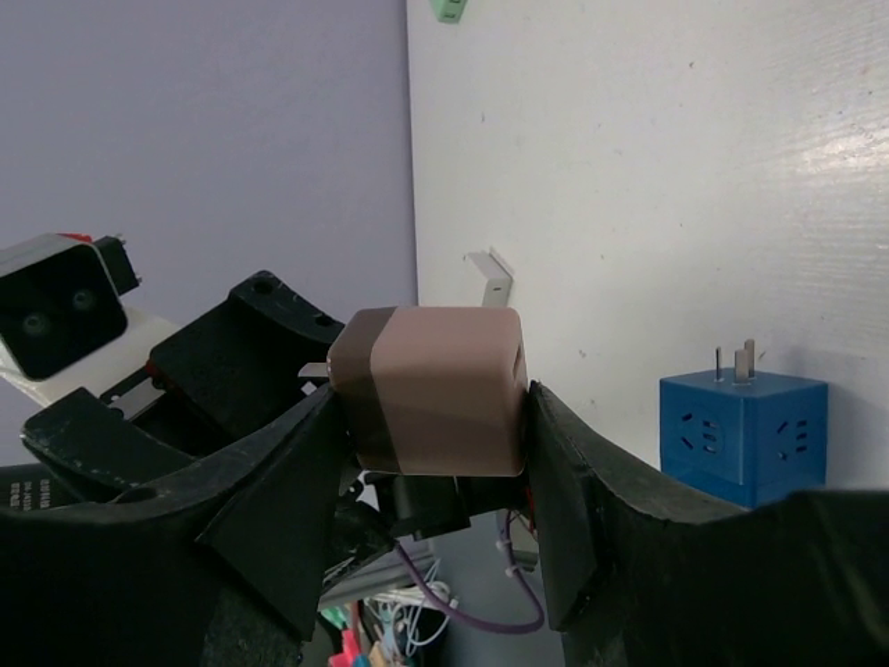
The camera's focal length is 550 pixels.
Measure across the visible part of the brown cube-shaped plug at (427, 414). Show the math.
Actual size ~ 4.4 cm
Edges: (427, 307), (427, 474)
Size in the image = 474 - 307 = 167 px
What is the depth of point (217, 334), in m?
0.225
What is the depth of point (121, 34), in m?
0.626
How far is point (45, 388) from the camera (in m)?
0.203
